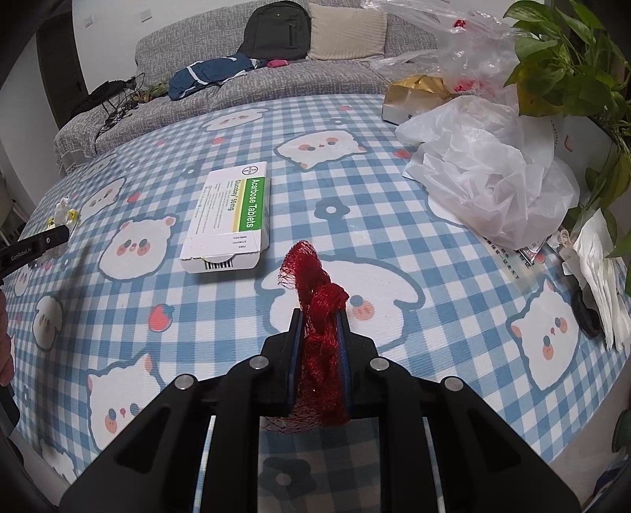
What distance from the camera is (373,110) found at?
355 mm

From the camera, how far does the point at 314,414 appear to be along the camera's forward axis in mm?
89

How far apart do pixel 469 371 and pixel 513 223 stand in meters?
0.127

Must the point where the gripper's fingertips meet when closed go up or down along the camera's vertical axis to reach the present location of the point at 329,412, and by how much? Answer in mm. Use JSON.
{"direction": "down", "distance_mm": 29}

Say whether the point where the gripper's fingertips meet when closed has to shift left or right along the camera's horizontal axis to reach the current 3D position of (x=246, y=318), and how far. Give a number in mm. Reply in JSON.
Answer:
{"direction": "left", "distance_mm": 51}

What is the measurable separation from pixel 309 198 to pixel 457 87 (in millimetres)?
297

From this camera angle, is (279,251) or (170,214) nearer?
(279,251)

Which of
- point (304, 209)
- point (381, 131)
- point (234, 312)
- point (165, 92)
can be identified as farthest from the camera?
point (165, 92)

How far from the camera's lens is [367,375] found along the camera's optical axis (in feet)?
0.227

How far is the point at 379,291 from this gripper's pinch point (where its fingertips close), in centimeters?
5.2

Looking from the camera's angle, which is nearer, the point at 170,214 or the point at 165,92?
the point at 170,214

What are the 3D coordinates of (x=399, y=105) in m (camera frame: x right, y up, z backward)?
(0.113, 0.220, -0.293)

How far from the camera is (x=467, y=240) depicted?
0.186 metres

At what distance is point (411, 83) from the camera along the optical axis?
26.3 centimetres

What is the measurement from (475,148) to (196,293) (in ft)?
0.975

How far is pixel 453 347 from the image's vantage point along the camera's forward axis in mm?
134

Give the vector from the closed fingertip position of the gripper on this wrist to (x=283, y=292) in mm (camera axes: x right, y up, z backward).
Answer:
(-27, 12, -33)

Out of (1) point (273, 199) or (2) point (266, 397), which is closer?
(2) point (266, 397)

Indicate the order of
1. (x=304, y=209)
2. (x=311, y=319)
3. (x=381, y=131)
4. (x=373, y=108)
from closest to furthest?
(x=311, y=319), (x=304, y=209), (x=381, y=131), (x=373, y=108)

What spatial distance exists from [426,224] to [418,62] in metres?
0.287

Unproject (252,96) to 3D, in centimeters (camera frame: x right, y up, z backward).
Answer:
(-24.3, 56.5, -69.5)

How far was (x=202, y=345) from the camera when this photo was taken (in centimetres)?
13.9

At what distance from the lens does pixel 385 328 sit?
0.145 metres

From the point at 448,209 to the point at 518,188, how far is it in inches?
2.87

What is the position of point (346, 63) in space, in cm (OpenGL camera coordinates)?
(11.2, 89.0, -85.7)

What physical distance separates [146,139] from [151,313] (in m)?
0.417

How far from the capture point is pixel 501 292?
15.5 cm
